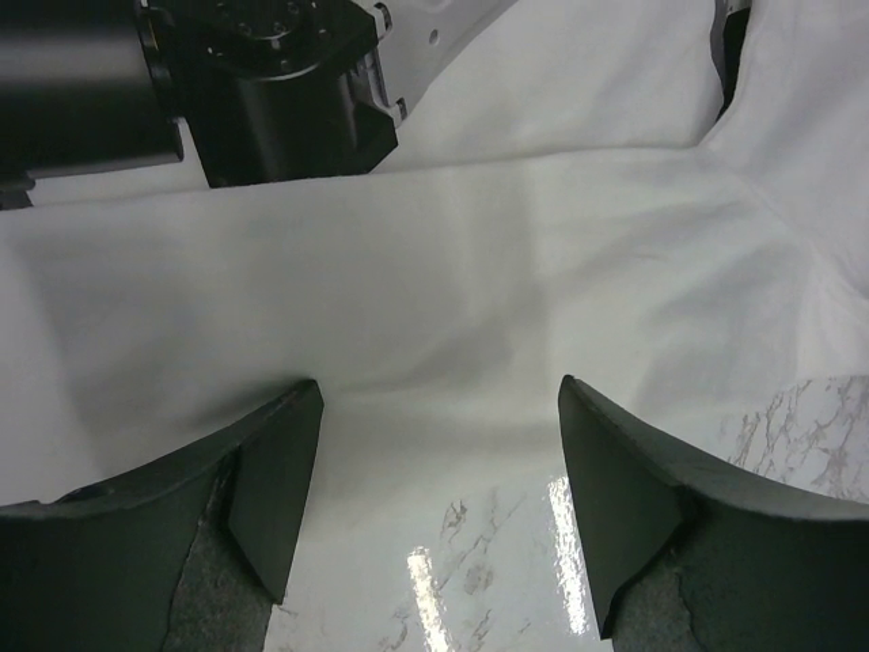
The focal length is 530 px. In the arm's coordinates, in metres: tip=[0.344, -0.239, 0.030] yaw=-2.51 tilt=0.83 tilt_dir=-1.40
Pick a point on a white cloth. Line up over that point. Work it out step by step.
White cloth: at (674, 277)
Going straight down, the gripper lands at: (409, 378)
Offset right in the picture ~ 0.114 m
Offset up in the picture ~ 0.027 m
Picture right, in the arm's axes = (cos(yaw), sin(yaw)) = (cos(-2.51), sin(-2.51)) = (-0.807, -0.590)
Picture up, in the arm's axes = (-sin(yaw), cos(yaw)) = (0.590, -0.807)
Move = offset right * picture right + offset up * picture up = 0.114 * (-0.807, -0.590) + 0.027 * (0.590, -0.807) = (-0.076, -0.089) m
Goal = tip + move = (0.344, -0.239) + (-0.076, -0.089) = (0.268, -0.328) m
Length of the move = sqrt((-0.076)**2 + (-0.089)**2) = 0.117 m
Lined up before moving (within 0.02 m)? 0.117 >= 0.02, so no
